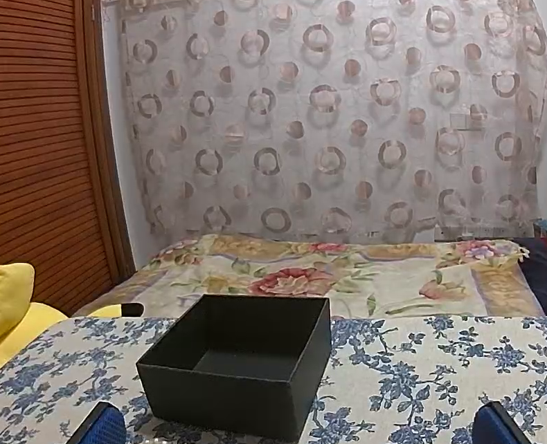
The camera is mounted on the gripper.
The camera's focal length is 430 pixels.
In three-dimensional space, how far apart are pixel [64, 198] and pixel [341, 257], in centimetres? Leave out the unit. 94.1
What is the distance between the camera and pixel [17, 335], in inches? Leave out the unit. 26.4
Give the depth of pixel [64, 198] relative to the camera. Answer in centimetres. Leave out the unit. 124.1
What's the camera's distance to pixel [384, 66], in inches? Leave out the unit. 79.4
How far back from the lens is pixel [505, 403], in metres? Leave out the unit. 0.279
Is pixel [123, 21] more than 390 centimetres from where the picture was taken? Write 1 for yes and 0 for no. 0
